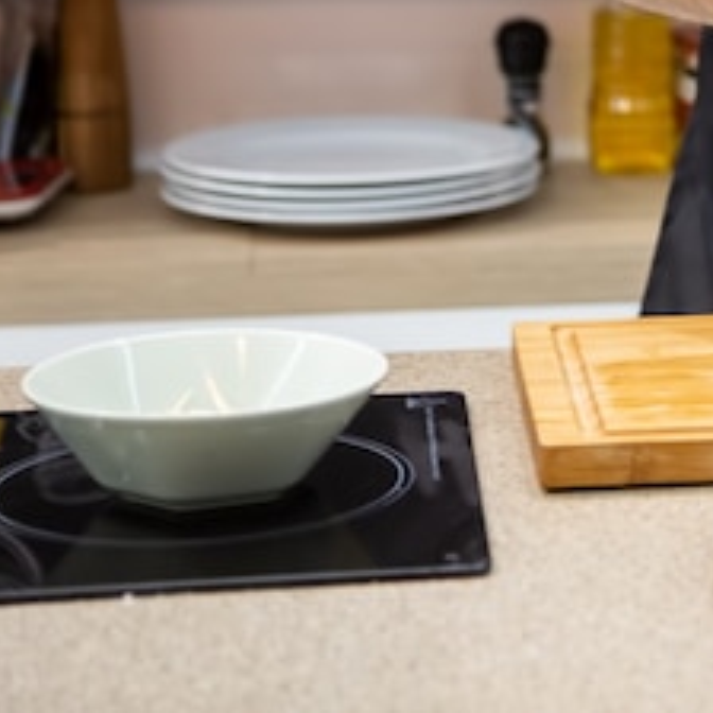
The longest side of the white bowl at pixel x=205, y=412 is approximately 15 cm.
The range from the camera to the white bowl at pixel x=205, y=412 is 192 cm.
